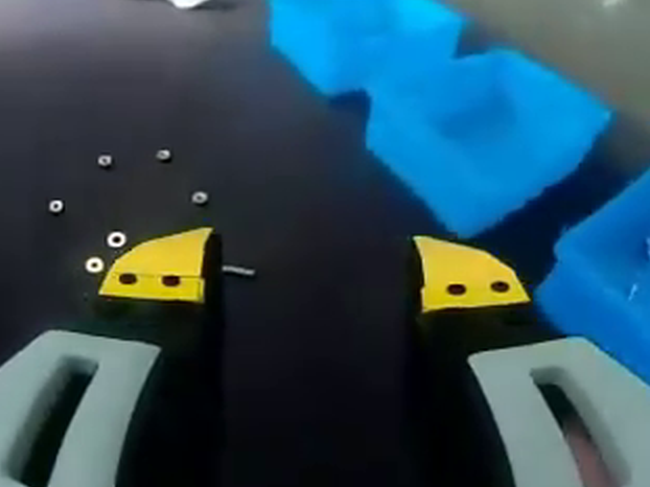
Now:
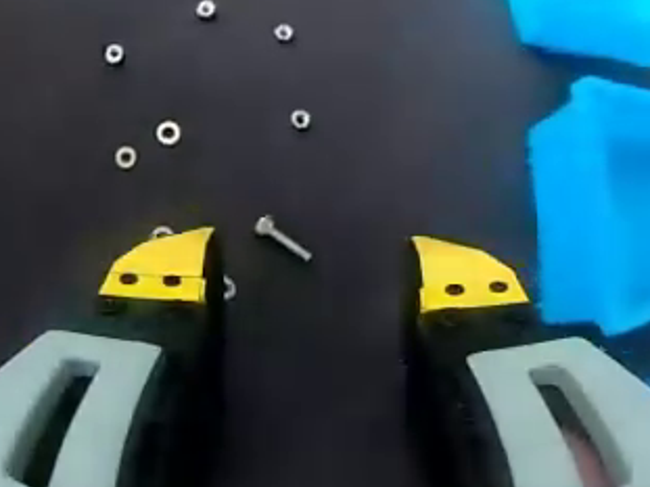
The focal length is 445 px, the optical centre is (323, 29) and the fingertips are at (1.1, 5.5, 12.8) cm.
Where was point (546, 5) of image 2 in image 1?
[336, 62]
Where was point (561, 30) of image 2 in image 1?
[351, 71]
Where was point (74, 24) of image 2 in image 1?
[15, 199]
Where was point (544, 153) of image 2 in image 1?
[383, 146]
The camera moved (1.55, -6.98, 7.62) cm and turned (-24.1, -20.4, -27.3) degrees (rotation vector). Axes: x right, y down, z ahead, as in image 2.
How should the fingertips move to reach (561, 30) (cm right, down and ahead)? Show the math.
Same point in image 1: (351, 71)
Lens distortion: large, but it has little effect on this depth
Without the rotation = (351, 71) rotated by (24.1, 20.4, 27.3) degrees = (544, -69)
Disparity in y = -69 - 30 = -99 px
Pixels from centre = -69 - 29 = -98 px
Depth = (focal length * move down - pixels from centre * move ahead) / disparity = (445 * (-6.98) - (-98) * 7.62) / (-99) = (-3106.1 - (-746.76)) / (-99) = -2359.34 / (-99) = 23.8 cm
Right of the camera ≈ 14.2 cm
Down from the camera ≈ 0.0 cm
Offset = (right, down, depth) - fingertips = (14.2, 0.0, 23.8) - (1.1, 5.5, 12.8) = (13.1, -5.5, 11.0) cm
Between the fingers? no
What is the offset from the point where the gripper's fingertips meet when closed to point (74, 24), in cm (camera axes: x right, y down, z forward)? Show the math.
Same point in image 1: (15, 199)
Lens distortion: too large to triangulate
Depth by eye ≈ 18.6 cm
Right of the camera ≈ -11.8 cm
Down from the camera ≈ -0.3 cm
Offset = (right, down, depth) - fingertips = (-11.8, -0.3, 18.6) - (1.1, 5.5, 12.8) = (-12.9, -5.8, 5.8) cm
Between the fingers? no
